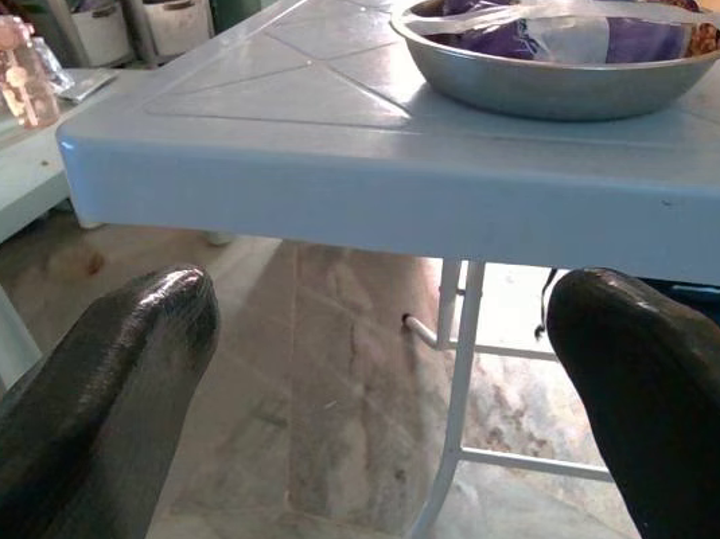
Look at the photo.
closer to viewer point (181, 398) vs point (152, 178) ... point (181, 398)
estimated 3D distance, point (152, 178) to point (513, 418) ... 91.6 centimetres
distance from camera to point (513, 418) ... 101.7 centimetres
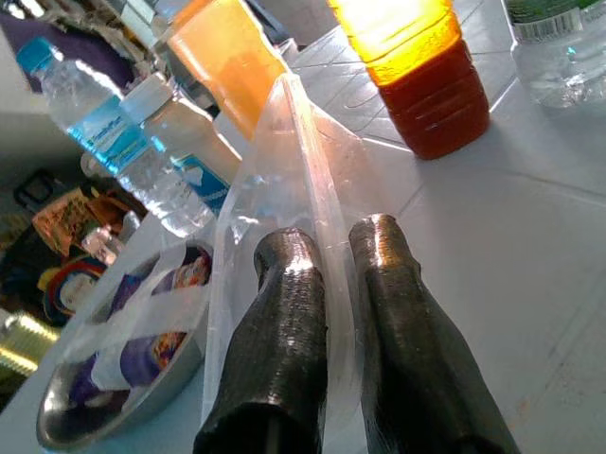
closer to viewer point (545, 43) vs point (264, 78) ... point (545, 43)
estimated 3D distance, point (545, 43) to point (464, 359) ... 21.2 centimetres
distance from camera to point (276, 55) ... 24.7 centimetres
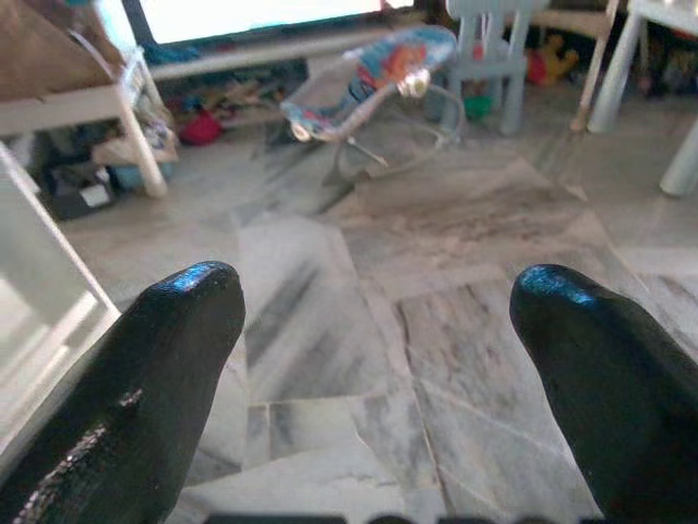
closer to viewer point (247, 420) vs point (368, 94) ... point (247, 420)
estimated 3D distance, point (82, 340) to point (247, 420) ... 37.2 centimetres
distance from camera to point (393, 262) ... 122.2 centimetres
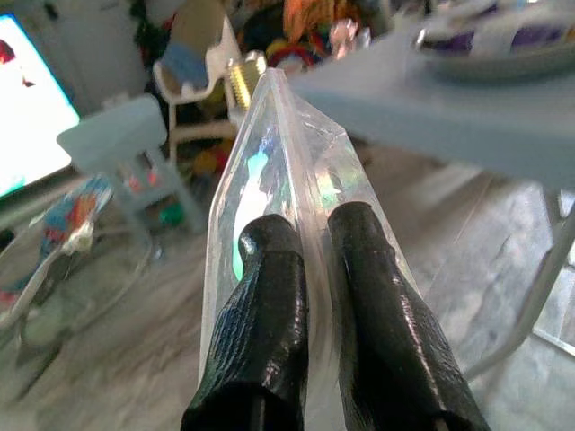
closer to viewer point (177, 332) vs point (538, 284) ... point (538, 284)
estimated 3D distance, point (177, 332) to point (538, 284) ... 99.4 centimetres
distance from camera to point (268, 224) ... 8.7 centimetres
